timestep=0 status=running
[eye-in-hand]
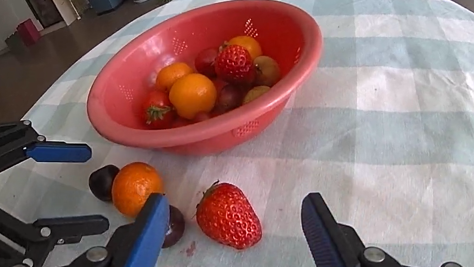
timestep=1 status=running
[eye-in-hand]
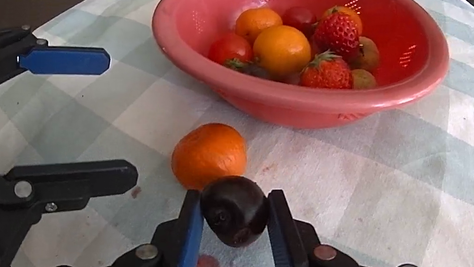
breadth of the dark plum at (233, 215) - 1.0 inches
